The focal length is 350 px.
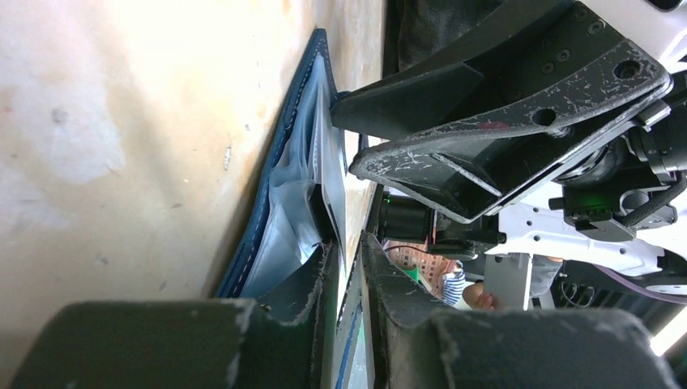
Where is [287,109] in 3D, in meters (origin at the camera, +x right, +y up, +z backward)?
(-0.022, 0.030, -0.124)

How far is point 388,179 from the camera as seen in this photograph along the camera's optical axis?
157mm

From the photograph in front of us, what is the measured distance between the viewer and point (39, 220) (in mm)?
46

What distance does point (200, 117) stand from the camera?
7.9cm

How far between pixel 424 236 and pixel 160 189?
410 millimetres

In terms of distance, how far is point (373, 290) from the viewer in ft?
0.301

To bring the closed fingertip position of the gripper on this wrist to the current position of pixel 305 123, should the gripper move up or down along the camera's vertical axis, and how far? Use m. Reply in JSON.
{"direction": "up", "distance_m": 0.046}

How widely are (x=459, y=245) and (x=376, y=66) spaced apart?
23.0 cm

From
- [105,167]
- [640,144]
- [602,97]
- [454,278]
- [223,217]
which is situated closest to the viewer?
[105,167]

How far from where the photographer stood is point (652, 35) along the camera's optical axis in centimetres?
18.0

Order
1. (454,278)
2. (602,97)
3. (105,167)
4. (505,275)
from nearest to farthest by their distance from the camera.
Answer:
(105,167), (602,97), (454,278), (505,275)

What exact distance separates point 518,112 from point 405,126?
57 millimetres

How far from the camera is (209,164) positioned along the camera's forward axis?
84mm

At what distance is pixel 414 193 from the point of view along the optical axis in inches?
6.64

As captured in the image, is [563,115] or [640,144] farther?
[640,144]

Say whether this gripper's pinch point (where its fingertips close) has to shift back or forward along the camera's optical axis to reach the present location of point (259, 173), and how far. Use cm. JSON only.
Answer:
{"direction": "back", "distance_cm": 3.7}

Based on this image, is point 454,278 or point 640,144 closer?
point 640,144

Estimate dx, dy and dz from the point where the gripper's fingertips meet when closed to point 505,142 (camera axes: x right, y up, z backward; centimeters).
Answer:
(7.4, 4.4, -1.5)

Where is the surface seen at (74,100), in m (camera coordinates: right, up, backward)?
(-0.039, 0.013, -0.049)

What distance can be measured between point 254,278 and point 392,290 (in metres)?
0.042

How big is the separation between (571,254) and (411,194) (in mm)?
349

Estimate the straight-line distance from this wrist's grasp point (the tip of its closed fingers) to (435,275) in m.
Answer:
0.823

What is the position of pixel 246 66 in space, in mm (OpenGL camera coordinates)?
(-28, 35, -96)

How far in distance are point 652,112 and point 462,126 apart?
82 millimetres

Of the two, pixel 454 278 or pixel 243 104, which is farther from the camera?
pixel 454 278

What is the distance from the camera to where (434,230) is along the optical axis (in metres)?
0.440

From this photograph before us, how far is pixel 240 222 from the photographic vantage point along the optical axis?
10.3 centimetres
